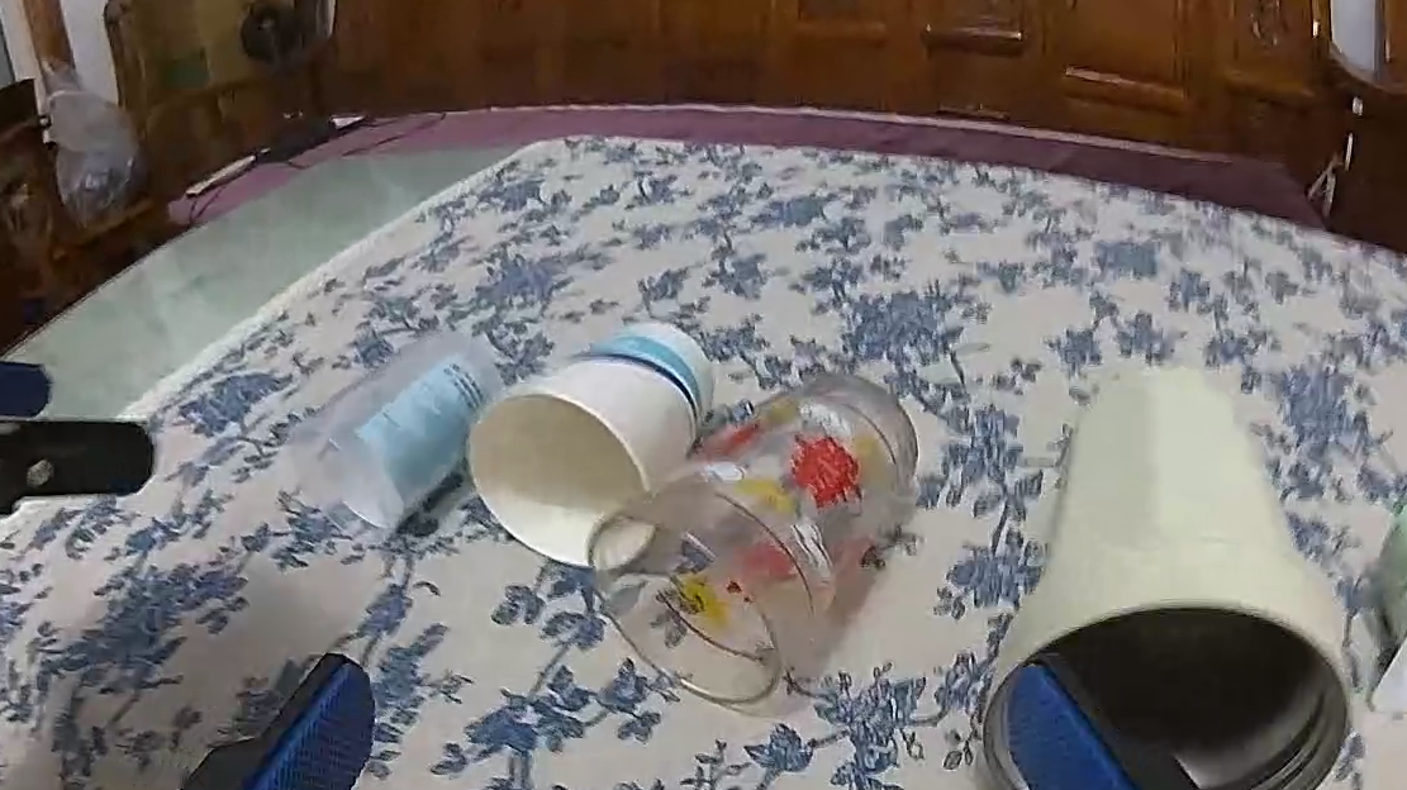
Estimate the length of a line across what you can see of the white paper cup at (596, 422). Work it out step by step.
Physical size ≈ 7.9 cm
Endpoints: (502, 524), (649, 366)
Size in the image = sqrt((649 - 502)^2 + (524 - 366)^2) = 216 px
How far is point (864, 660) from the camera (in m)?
0.232
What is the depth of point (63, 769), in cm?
20.7
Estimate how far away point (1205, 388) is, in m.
0.208
